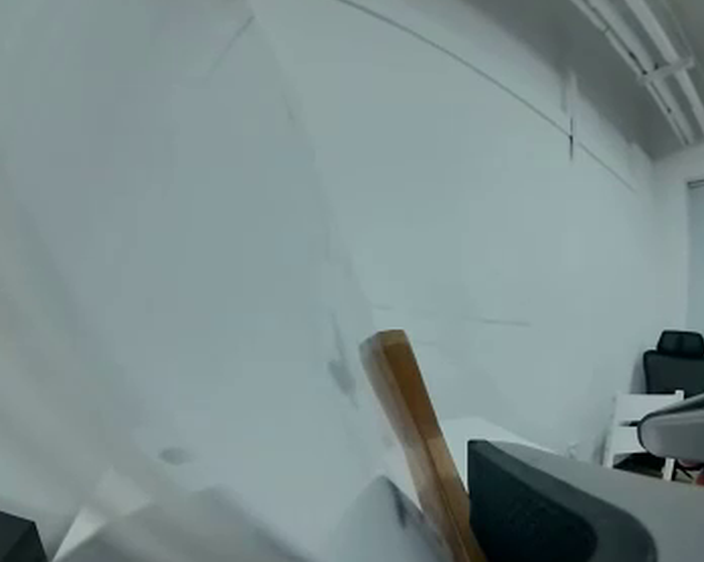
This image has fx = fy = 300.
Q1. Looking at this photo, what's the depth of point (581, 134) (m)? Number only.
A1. 1.35

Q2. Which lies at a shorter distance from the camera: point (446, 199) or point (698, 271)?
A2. point (446, 199)

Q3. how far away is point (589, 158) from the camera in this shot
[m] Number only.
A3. 1.36

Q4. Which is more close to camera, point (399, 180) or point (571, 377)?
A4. point (399, 180)

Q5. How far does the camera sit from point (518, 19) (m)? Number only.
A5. 1.23

